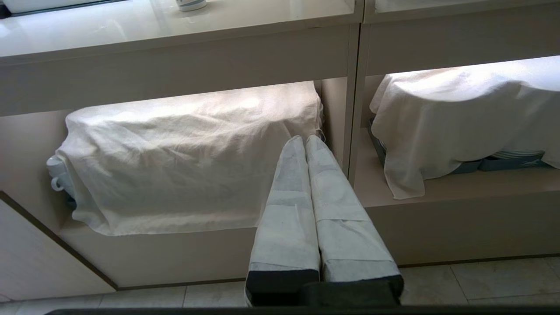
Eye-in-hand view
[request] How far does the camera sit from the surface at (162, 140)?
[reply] About 76 cm.
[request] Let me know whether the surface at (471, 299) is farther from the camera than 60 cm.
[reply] Yes.
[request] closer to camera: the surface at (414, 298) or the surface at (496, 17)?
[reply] The surface at (496, 17).
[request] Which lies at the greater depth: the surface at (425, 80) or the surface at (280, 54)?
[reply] The surface at (425, 80).
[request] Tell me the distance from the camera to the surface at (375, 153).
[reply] About 89 cm.
